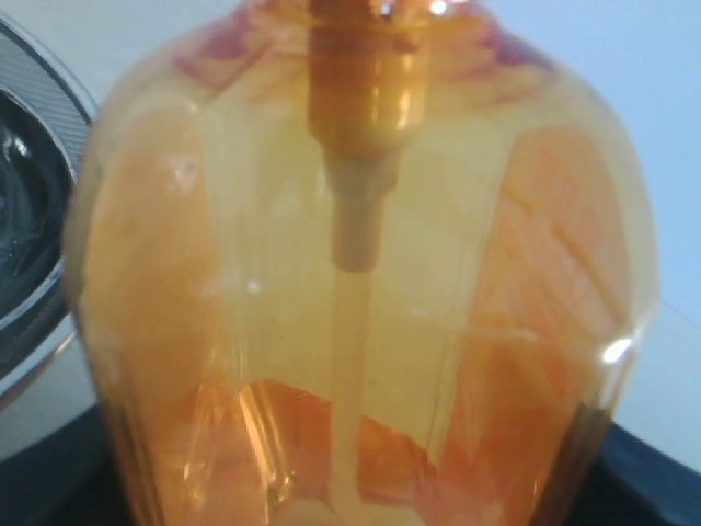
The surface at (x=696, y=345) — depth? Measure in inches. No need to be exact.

24 in.

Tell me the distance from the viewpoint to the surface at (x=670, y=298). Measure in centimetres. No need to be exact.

61 cm.

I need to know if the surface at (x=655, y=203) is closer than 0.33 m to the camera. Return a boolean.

False

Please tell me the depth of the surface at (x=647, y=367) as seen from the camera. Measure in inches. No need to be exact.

20 in.

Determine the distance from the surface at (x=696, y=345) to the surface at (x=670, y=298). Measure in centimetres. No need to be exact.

6 cm.

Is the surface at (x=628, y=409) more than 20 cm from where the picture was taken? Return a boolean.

True

